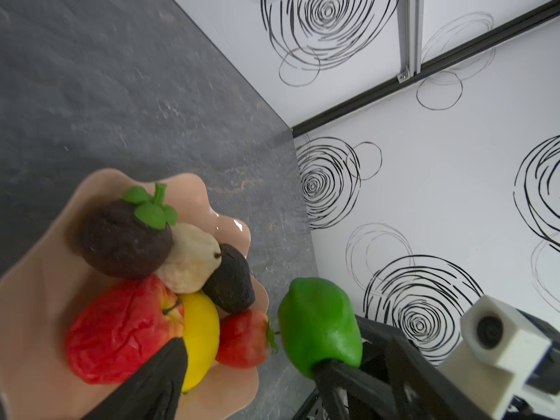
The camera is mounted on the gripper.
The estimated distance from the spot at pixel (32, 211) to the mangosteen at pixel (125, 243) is 9.9 cm.
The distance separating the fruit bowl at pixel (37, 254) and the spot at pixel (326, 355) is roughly 18.6 cm.
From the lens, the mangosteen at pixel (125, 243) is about 16.5 cm away.
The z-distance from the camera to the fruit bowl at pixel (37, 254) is 15.1 cm.
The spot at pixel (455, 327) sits 58.2 cm from the camera.
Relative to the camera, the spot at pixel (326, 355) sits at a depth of 13.5 cm.
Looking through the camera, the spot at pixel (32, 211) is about 19.6 cm away.
